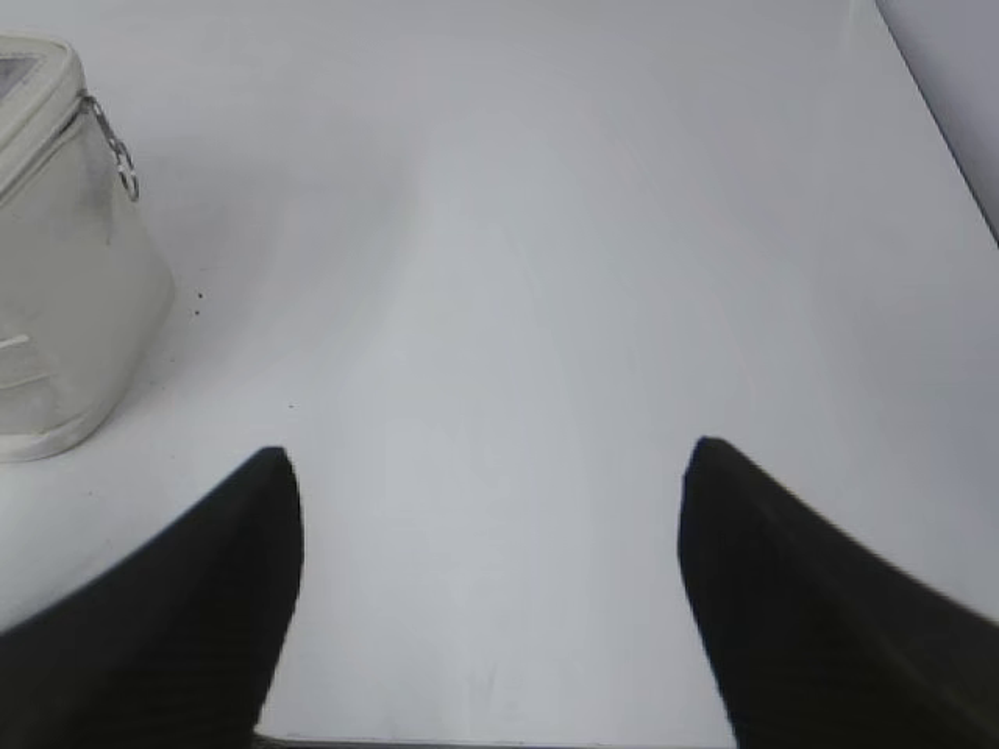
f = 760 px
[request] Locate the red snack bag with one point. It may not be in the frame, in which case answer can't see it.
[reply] can't see it
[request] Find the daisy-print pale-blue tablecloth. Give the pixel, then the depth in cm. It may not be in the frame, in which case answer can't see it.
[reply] can't see it
[request] Locate the bag and estimate the distance from the camera (cm). It may not be in the frame, in which case answer can't see it.
[reply] (63, 266), 33.3cm
